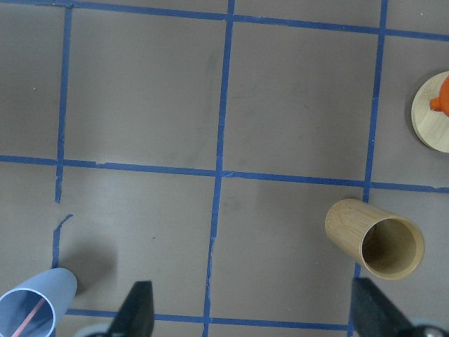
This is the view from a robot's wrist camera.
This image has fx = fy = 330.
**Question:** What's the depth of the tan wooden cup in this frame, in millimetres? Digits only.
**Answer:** 483

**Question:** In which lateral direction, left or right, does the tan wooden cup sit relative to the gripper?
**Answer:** right

